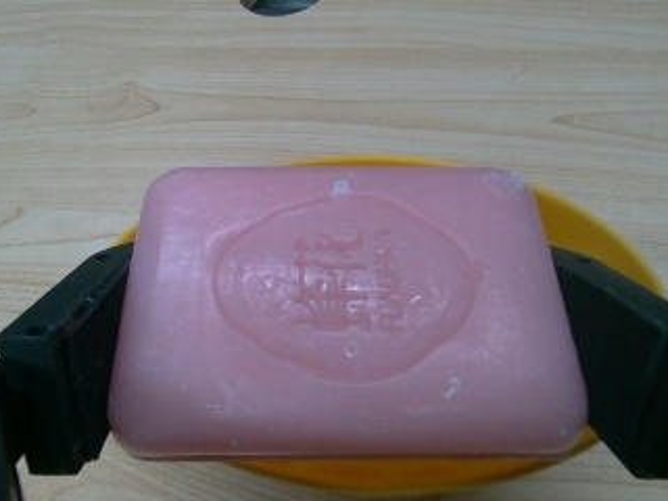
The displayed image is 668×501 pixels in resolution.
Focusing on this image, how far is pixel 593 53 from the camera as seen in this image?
0.202 meters

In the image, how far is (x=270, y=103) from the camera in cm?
20.4

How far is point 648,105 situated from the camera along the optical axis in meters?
0.188

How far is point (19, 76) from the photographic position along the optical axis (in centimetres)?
22.8

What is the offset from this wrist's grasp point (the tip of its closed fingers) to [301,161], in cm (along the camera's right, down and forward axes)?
(-1.3, -4.3, 7.3)

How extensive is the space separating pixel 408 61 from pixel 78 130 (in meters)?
0.158

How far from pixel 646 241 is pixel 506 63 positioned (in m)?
0.094

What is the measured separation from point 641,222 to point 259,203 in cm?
14.7

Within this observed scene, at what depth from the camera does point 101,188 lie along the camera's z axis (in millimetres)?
190

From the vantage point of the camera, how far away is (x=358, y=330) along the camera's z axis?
7.0 centimetres

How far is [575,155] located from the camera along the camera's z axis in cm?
18.0

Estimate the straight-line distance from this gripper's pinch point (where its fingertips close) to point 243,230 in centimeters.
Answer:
4.0

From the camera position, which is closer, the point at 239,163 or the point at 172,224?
the point at 172,224

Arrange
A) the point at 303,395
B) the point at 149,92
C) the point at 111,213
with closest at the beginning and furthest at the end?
the point at 303,395, the point at 111,213, the point at 149,92

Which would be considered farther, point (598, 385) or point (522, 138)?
point (522, 138)

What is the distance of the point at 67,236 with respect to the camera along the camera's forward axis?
18.0 centimetres

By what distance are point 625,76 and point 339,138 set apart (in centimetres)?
12.0

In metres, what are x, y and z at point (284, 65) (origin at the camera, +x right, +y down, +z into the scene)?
(-0.024, -0.088, 0.214)

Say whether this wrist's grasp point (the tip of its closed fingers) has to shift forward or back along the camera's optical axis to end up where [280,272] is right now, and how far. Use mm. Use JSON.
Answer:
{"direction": "back", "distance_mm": 39}

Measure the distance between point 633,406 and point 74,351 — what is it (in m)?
0.083

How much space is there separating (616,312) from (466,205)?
2.8 cm

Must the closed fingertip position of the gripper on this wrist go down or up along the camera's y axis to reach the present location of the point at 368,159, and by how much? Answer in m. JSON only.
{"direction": "up", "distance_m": 0.042}

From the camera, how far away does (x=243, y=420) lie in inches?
2.54

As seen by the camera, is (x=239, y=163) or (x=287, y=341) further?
(x=239, y=163)

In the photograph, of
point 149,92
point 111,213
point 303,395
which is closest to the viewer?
point 303,395

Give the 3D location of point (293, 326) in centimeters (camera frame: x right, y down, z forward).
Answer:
(-0.6, 1.2, 7.0)

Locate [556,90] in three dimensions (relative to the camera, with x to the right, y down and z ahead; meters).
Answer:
(0.091, -0.066, 0.195)
